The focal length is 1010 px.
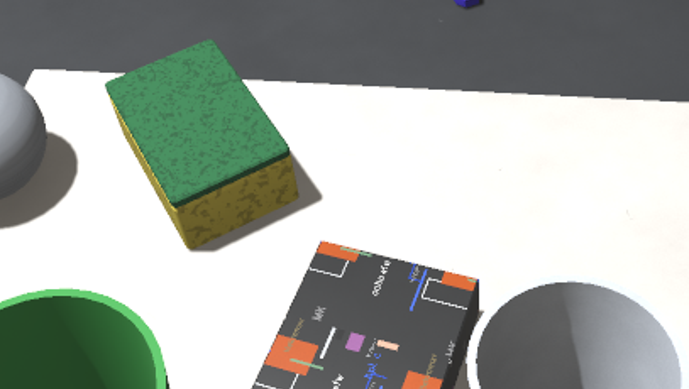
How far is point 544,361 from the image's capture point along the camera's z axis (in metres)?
0.373

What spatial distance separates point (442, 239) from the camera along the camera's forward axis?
480 mm

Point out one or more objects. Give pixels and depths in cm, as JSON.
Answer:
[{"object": "box", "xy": [363, 369], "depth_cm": 40.9}, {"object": "sponge", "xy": [203, 142], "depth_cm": 48.1}]

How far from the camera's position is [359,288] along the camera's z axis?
1.422ft

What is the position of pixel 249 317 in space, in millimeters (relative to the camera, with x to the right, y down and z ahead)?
(-43, 56, 463)

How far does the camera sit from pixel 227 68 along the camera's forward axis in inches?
20.16

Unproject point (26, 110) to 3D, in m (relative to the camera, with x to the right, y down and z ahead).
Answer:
(-0.155, -0.041, 0.494)

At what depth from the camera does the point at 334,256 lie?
1.461 feet

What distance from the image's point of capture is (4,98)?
486 mm

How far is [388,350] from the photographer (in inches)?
16.25

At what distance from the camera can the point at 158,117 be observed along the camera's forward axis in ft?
1.622
